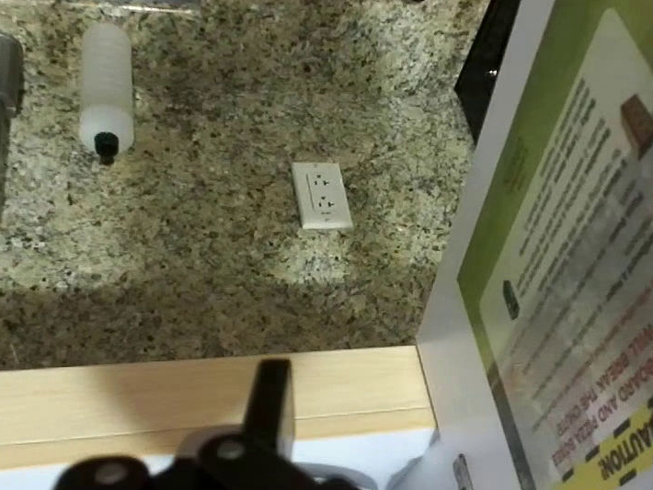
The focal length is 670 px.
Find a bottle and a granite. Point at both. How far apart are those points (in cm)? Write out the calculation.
Bottle: pixel (106, 58), depth ≈ 83.7 cm
Granite: pixel (151, 260), depth ≈ 79.6 cm
Gap across the image ≈ 26.4 cm
Depth gap = 83.7 - 79.6 = 4.1 cm
Distance = √(gap across the image² + depth gap²) = √(26.4² + 4.1²) = 26.7 cm
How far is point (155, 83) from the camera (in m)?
0.952
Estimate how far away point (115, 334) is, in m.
0.736
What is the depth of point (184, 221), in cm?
83.6
